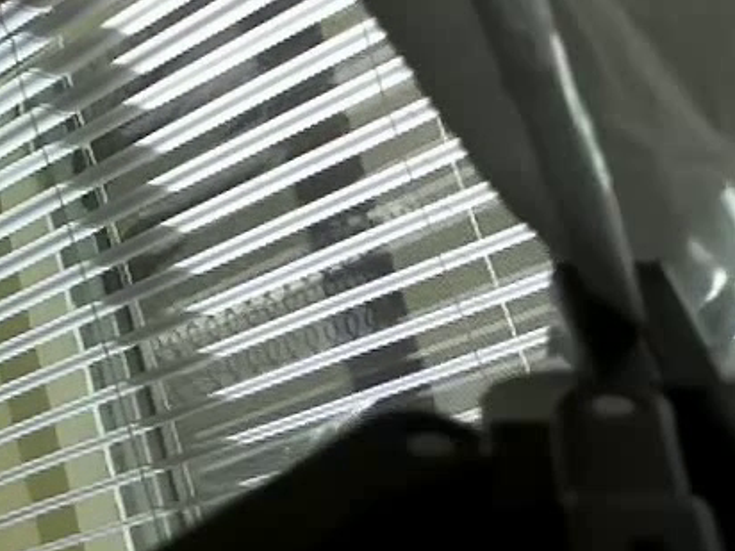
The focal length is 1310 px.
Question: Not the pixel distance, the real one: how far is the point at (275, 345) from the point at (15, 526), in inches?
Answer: Approximately 8.3 in.

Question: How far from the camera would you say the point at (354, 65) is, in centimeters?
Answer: Somewhere near 58.5 cm.

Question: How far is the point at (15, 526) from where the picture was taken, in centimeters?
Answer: 73.3 cm or so.

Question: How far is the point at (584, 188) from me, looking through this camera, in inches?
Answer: 5.7 in.

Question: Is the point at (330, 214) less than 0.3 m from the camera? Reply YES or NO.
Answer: NO

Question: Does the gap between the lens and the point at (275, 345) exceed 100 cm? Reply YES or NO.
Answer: NO

